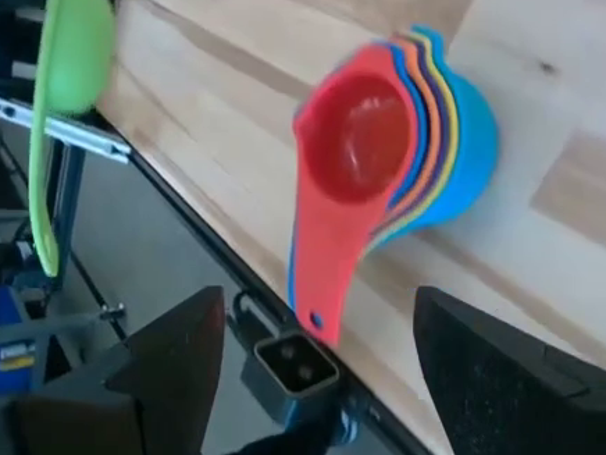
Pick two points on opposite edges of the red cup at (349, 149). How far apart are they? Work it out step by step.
Actual span ≈ 12.3 cm
Edges: (290, 292), (390, 52)
Span in the image = √((390 − 290)² + (292 − 52)²) = 260 px
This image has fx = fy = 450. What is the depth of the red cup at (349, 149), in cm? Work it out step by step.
Depth = focal length × actual span ÷ span in the image = 450 × 12.3 ÷ 260 = 21.3 cm
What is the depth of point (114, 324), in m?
2.521
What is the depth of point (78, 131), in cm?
48.3
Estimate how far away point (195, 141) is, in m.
0.395
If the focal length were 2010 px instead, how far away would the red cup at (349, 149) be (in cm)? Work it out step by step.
Depth = focal length × actual span ÷ span in the image = 2010 × 12.3 ÷ 260 = 95.1 cm
